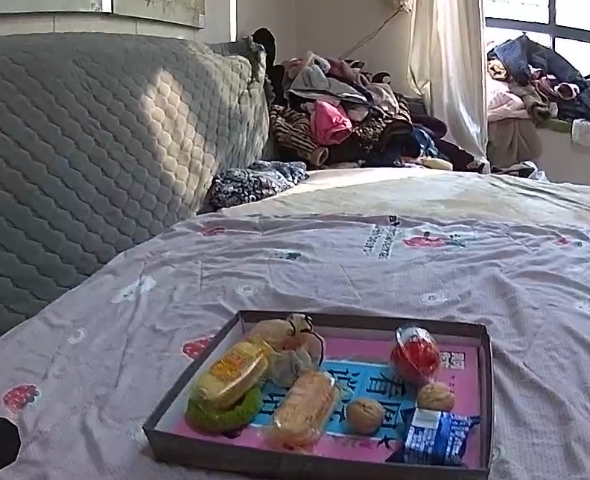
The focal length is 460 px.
> So which is further, the spot at pixel x=542, y=415 or the spot at pixel x=182, y=396? Reply in plain English.
My answer is the spot at pixel x=182, y=396.
> In three-dimensional space, how far apart are the spot at pixel x=257, y=443 and the dark shallow box tray near x=311, y=463 (cm)? Reply in plain English.
The distance is about 7.5 centimeters.
> Which lies at a shorter distance from the camera: the blue packet near x=436, y=437 or the spot at pixel x=316, y=171? Reply in plain English.
I'd say the blue packet near x=436, y=437.
> How far is the spot at pixel x=106, y=123 beyond the dark shallow box tray near x=311, y=463 as seen from the camera (cm)? Reply in plain English.
The spot at pixel x=106, y=123 is farther by 73.9 centimeters.
> What is the depth value of the spot at pixel x=351, y=13 (cm)? Reply in plain English.
259.2 centimeters.
> camera to the spot at pixel x=225, y=379 distance pls
Report lengths in cm. Reply in plain English.
It's roughly 41.5 centimeters from the lens.
> What's the distance to the spot at pixel x=257, y=443 from the camera position (cm)? Reply in plain English.
37.8 centimeters.
